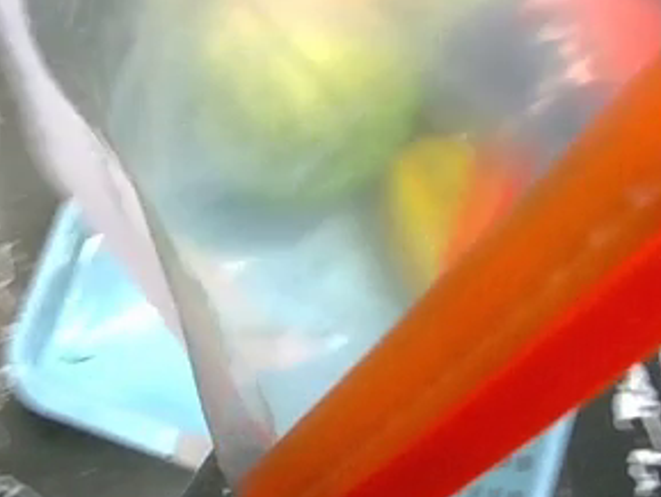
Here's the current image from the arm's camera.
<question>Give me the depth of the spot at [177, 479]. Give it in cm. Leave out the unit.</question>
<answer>38.3</answer>
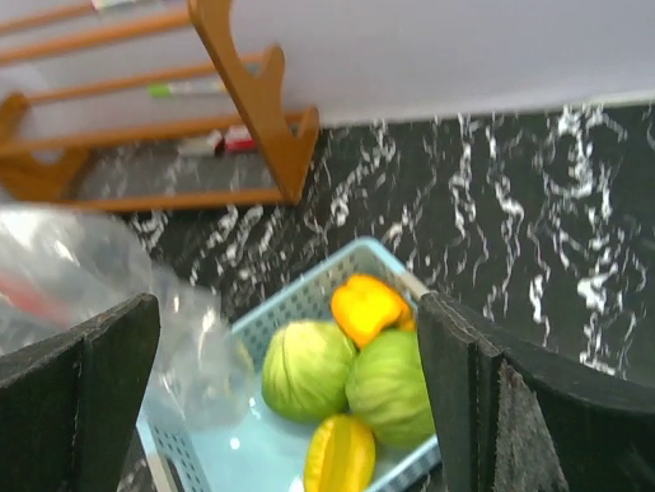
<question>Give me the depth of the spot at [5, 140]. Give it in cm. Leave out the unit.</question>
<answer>78.3</answer>
